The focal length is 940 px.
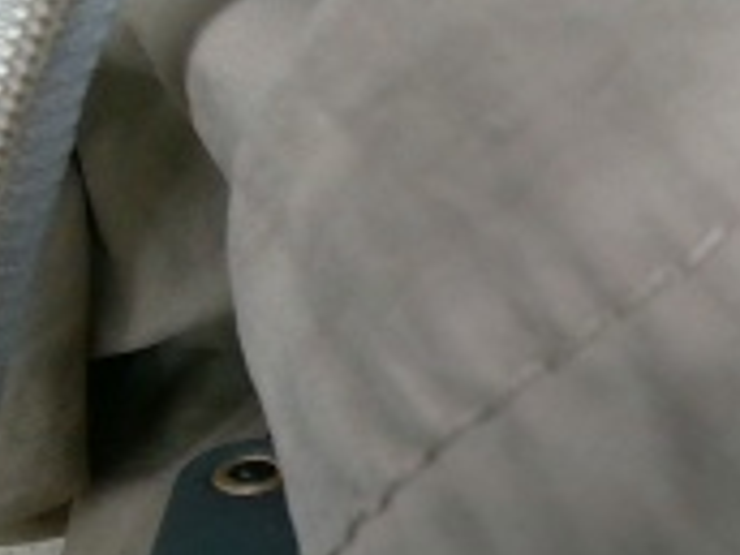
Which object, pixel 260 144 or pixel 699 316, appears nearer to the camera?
pixel 699 316

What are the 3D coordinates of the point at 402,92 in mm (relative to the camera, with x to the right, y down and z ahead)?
(2, -12, 65)

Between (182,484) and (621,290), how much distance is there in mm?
49

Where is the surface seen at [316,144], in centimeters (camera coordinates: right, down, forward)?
(-0.4, -0.9, 6.9)

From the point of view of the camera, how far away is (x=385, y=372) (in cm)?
6.3

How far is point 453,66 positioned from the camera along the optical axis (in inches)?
2.46

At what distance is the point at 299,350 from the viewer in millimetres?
68

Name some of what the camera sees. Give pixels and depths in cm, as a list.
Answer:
- beige garment (630, 350): 5.4 cm

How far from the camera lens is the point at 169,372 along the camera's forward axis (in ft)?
0.444

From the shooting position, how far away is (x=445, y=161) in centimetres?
6.2

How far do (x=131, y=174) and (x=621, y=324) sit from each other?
0.262ft

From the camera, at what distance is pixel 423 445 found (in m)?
0.061

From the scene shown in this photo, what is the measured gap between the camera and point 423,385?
61 mm

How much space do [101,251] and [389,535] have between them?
0.077m

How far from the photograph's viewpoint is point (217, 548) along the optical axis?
0.077 m
